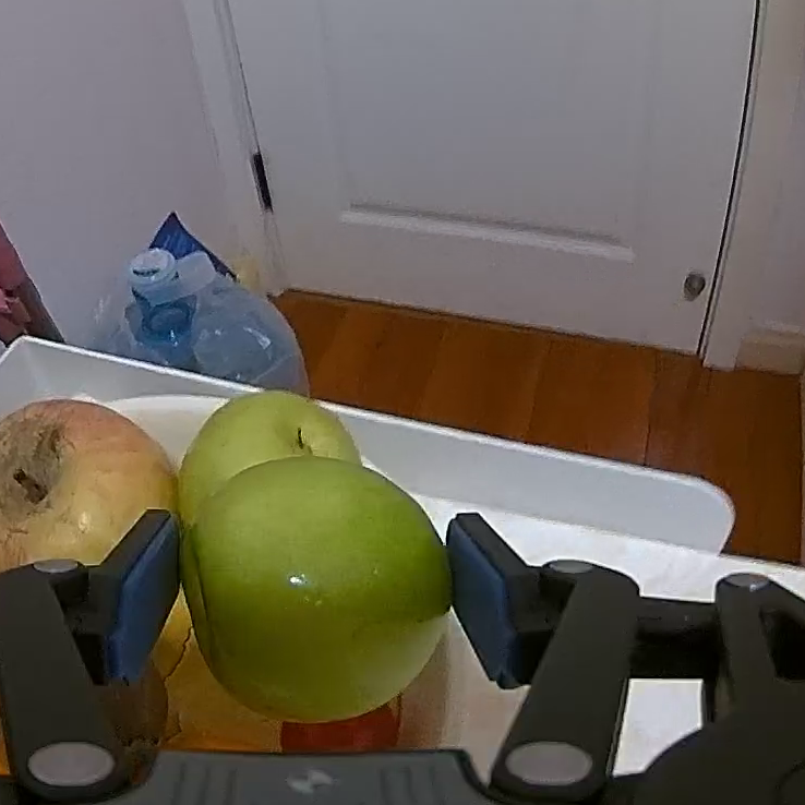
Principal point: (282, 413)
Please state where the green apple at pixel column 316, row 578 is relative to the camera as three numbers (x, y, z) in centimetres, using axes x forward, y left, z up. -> (11.9, -0.1, -3.7)
